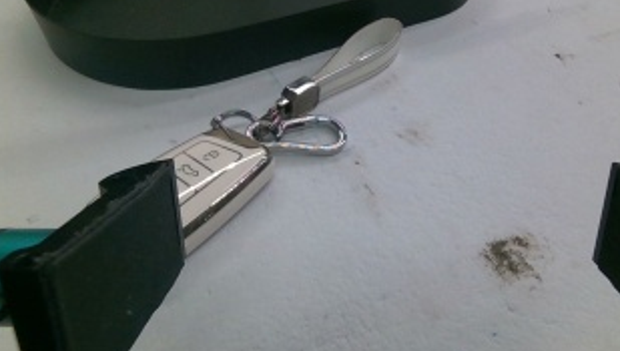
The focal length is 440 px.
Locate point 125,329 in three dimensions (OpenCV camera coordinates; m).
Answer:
(-0.029, 0.025, 0.073)

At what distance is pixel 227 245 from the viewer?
17.2 centimetres

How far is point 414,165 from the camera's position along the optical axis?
19.8cm

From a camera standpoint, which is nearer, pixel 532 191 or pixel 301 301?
pixel 301 301

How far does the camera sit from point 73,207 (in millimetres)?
182

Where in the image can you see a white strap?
(360, 57)

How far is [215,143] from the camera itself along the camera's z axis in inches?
7.28

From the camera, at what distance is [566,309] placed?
0.156m

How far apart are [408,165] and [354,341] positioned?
84mm

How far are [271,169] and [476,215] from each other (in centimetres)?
8.9

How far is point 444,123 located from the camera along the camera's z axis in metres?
0.217

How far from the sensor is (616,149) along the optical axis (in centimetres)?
20.8

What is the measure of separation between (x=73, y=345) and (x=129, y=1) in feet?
0.864

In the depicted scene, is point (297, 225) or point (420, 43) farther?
point (420, 43)

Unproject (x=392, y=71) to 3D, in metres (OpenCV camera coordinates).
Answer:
(0.047, -0.059, 0.242)

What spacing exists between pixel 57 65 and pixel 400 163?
18.7 centimetres

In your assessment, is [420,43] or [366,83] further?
[420,43]

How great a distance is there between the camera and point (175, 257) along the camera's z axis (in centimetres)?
9.3
